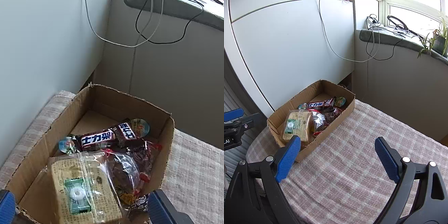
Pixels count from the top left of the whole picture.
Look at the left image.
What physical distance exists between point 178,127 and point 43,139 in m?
0.716

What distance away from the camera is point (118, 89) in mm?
851

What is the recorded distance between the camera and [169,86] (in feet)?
2.557

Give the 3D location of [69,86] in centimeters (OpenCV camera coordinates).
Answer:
(-11.1, -6.9, 53.8)

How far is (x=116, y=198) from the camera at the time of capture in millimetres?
255

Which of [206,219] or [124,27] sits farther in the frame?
[124,27]

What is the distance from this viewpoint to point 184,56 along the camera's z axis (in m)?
0.693

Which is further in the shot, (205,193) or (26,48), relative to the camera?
(205,193)

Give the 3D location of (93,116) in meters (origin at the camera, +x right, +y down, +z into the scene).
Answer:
(-0.036, 0.009, 0.406)

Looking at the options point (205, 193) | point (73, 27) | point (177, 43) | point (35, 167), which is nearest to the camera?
point (35, 167)

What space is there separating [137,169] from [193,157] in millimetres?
154

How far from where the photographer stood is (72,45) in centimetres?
46.2

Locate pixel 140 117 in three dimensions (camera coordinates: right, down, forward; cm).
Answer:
(5.4, 1.0, 39.1)

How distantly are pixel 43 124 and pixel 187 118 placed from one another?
0.648 meters

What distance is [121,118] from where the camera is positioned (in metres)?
0.406

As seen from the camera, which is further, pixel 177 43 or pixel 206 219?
pixel 177 43

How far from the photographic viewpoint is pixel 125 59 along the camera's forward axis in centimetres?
76.7

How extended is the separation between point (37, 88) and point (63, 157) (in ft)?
0.525

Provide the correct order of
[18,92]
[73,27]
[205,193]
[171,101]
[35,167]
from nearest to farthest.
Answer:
[35,167] → [18,92] → [205,193] → [73,27] → [171,101]

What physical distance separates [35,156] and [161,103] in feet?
2.127

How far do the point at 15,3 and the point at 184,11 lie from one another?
55.8 cm

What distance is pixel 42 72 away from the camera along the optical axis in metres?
0.369

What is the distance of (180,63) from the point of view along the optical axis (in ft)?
2.332
